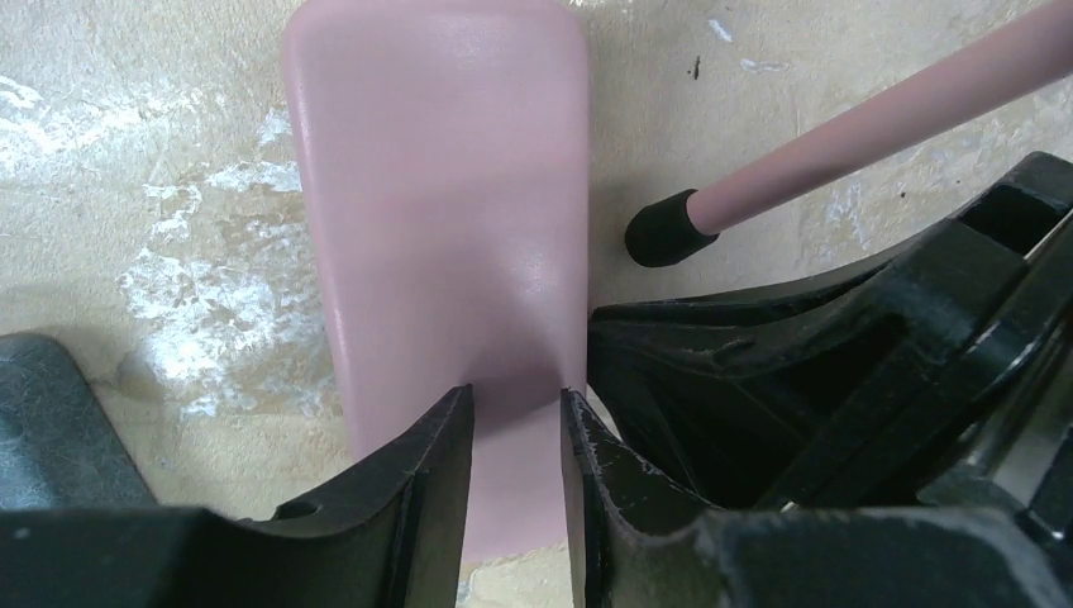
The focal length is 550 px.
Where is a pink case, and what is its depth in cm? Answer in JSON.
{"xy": [437, 85], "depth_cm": 12.0}
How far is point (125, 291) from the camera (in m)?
0.146
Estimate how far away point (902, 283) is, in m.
0.072
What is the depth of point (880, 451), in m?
0.076
